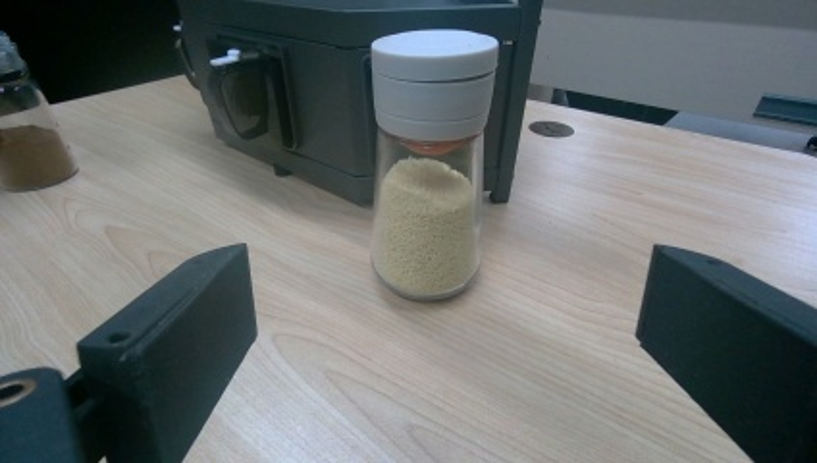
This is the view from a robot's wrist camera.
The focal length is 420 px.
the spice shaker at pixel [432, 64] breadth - 57 millimetres
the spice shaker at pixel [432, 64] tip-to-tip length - 151 millimetres
